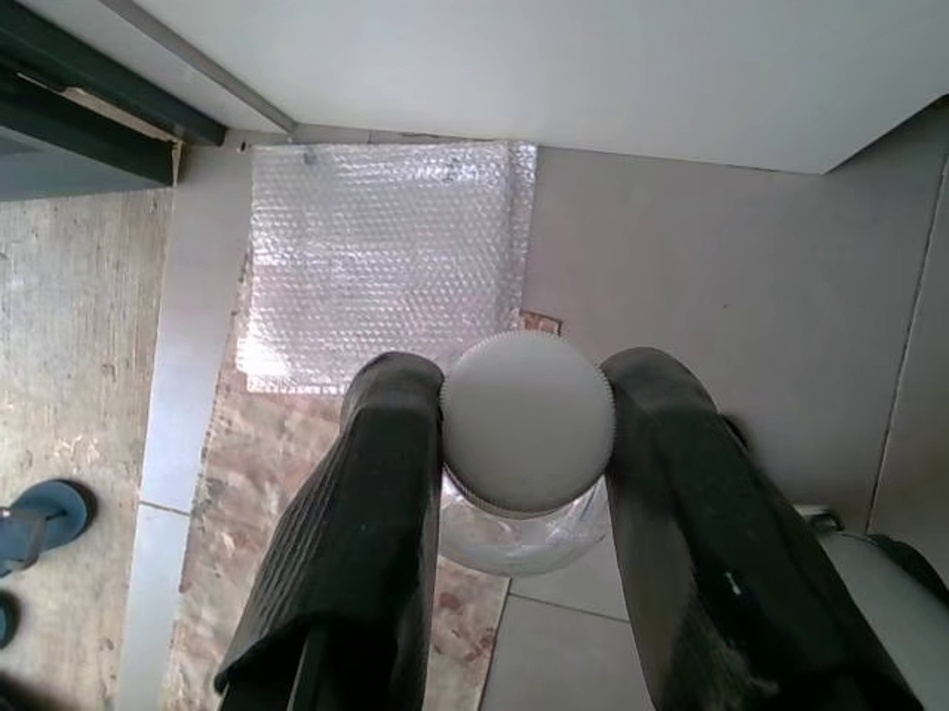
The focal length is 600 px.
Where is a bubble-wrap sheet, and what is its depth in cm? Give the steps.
Location: (390, 248)
Edges: (251, 268), (524, 268)
Apparent size = 524 - 251 = 273 px
True size ≈ 32.1 cm
Depth = focal length · true size / apparent size = 600 · 32.1 / 273 = 70.5 cm
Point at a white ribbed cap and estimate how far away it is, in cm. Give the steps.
Location: (525, 403)
Edges: (527, 332), (527, 513)
Apparent size = 513 - 332 = 181 px
True size ≈ 2.6 cm
Depth = focal length · true size / apparent size = 600 · 2.6 / 181 = 8.6 cm
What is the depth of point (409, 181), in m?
0.666
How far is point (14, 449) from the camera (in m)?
0.854
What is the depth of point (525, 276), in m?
0.654
